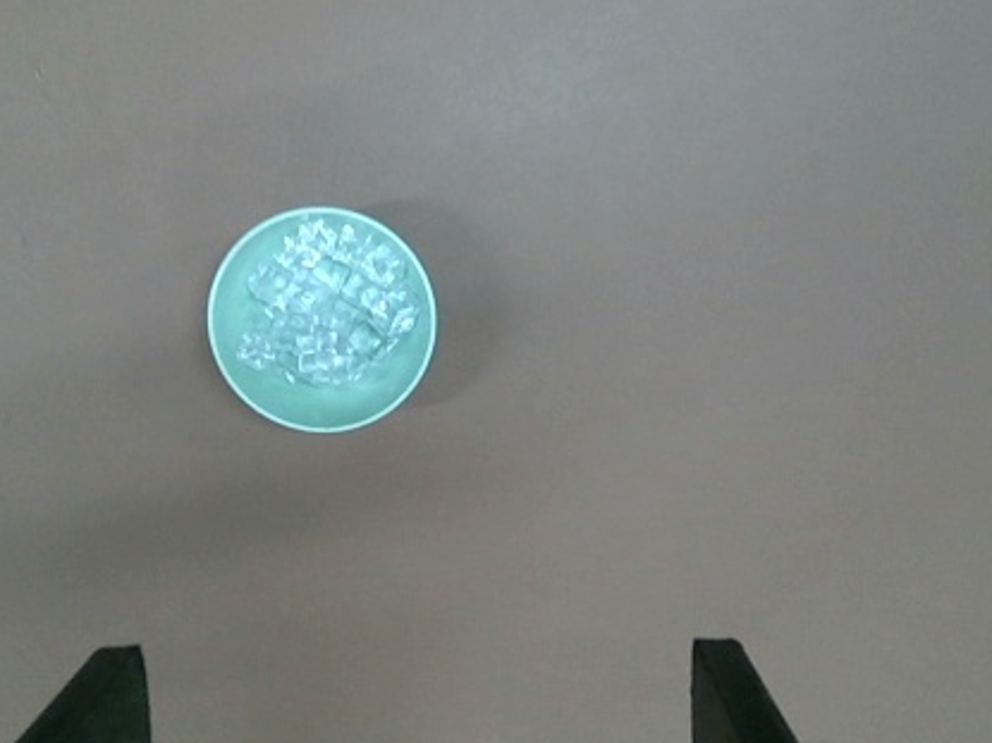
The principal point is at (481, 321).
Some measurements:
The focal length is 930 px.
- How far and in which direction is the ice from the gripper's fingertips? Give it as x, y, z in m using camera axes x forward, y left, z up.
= (0.406, 0.083, 0.067)
